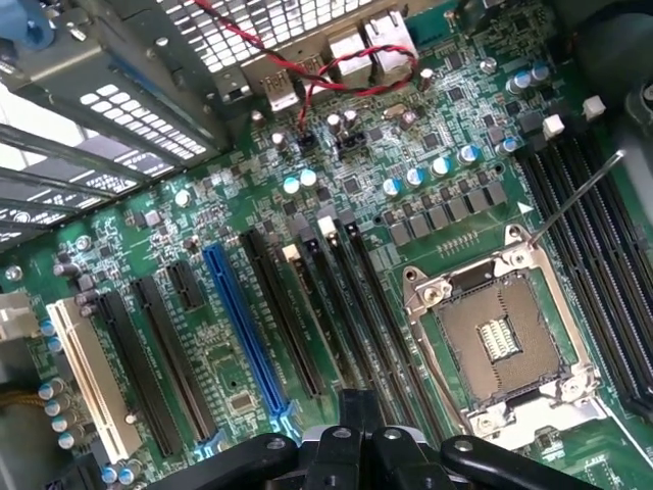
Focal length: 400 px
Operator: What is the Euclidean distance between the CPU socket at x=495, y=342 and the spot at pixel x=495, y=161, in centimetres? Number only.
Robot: 9.3
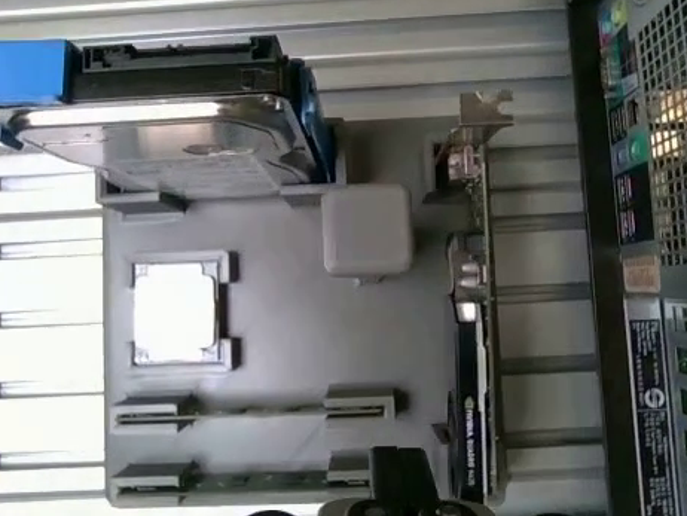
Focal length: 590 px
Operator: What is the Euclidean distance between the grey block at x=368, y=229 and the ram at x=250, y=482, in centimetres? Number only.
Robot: 18.7
